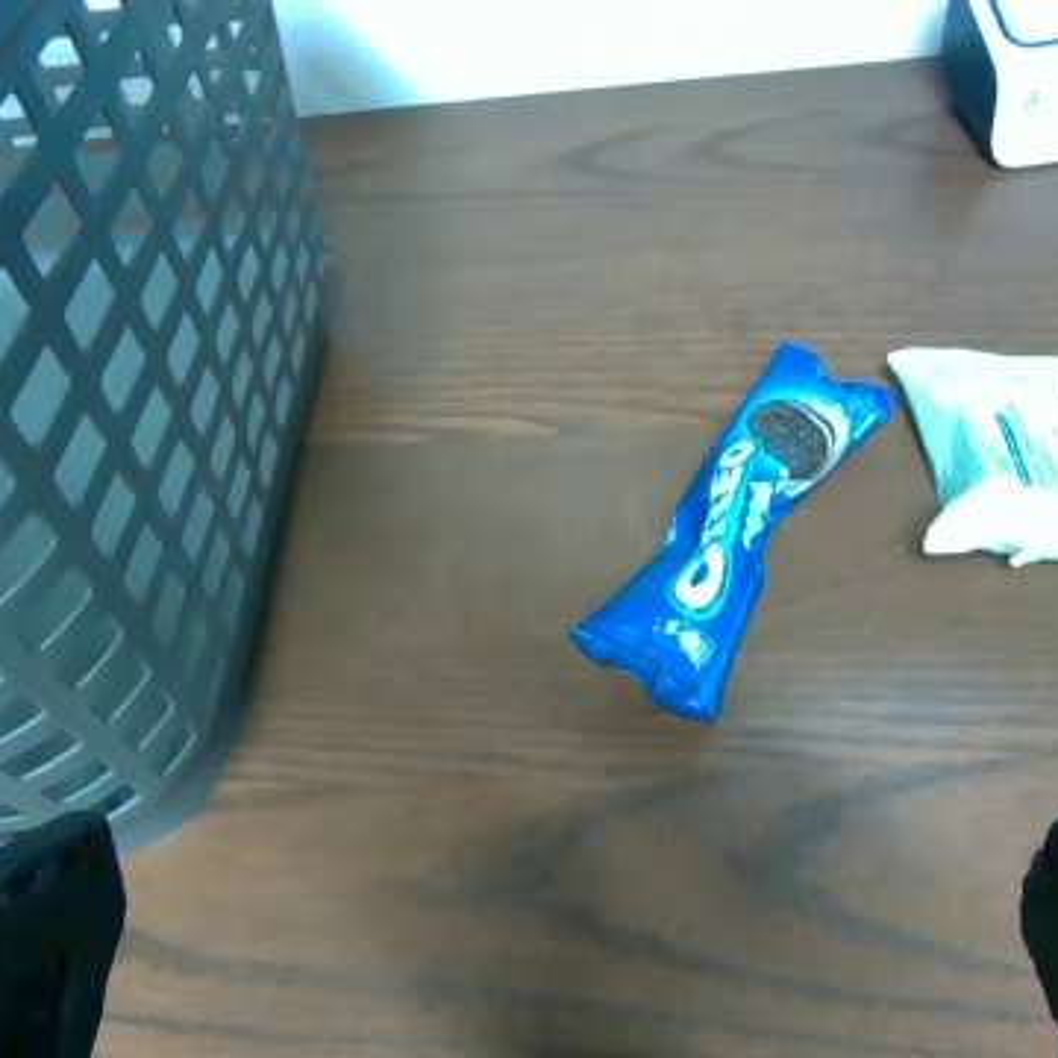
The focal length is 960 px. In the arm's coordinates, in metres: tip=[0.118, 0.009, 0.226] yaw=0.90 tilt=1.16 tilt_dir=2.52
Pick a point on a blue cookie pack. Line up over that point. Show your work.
Blue cookie pack: pixel (665, 630)
Spot straight below the gripper: below the image
Gap right in the image: about 0.016 m
Gap up in the image: about 0.166 m
Image right, in the arm's axes = (cos(yaw), sin(yaw)) = (cos(0.90), sin(0.90)) = (0.622, 0.783)
Image up, in the arm's axes = (-sin(yaw), cos(yaw)) = (-0.783, 0.622)
Move = gap right * image right + gap up * image up = 0.016 * (0.622, 0.783) + 0.166 * (-0.783, 0.622) = (-0.120, 0.116) m
New position = tip + move = (0.118, 0.009) + (-0.120, 0.116) = (-0.002, 0.125) m
Distance to move = sqrt((-0.120)^2 + 0.116^2) = 0.167 m
Already lined up (within 0.02 m)? 0.167 >= 0.02, so no
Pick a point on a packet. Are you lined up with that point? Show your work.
Packet: pixel (1024, 512)
Spot straight below the gripper: below the image
Gap right in the image: about 0.164 m
Gap up in the image: about 0.218 m
Image right, in the arm's axes = (cos(yaw), sin(yaw)) = (cos(0.90), sin(0.90)) = (0.622, 0.783)
Image up, in the arm's axes = (-sin(yaw), cos(yaw)) = (-0.783, 0.622)
Move = gap right * image right + gap up * image up = 0.164 * (0.622, 0.783) + 0.218 * (-0.783, 0.622) = (-0.069, 0.264) m
New position = tip + move = (0.118, 0.009) + (-0.069, 0.264) = (0.049, 0.273) m
Distance to move = sqrt((-0.069)^2 + 0.264^2) = 0.273 m
Lined up (within 0.02 m)? 0.273 >= 0.02, so no
